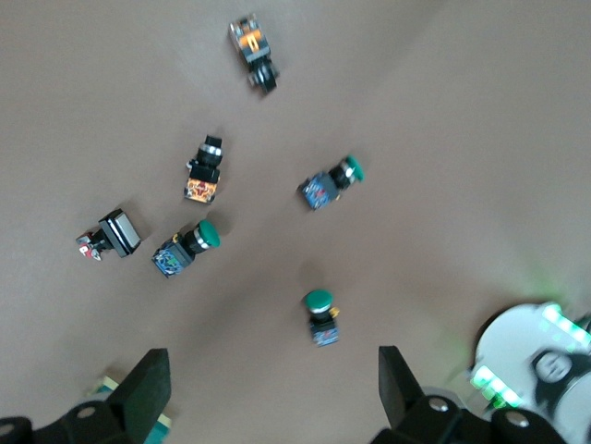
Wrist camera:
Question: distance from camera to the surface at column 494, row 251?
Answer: About 57.0 cm.

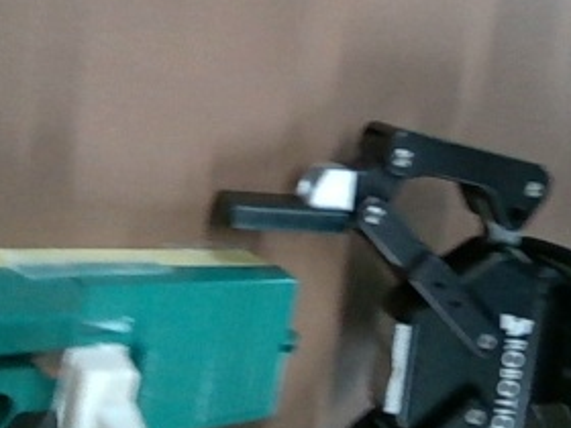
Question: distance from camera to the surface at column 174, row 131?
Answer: About 23.1 cm.

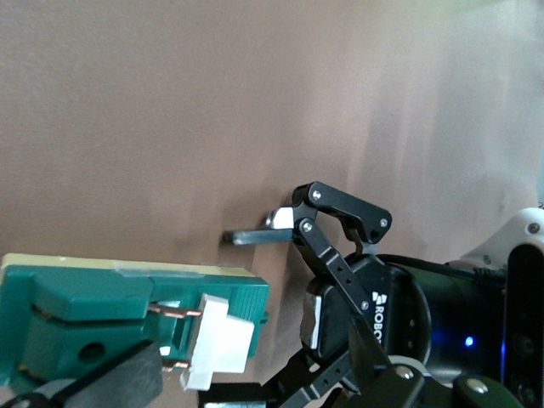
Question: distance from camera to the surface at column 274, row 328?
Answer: About 23.5 cm.

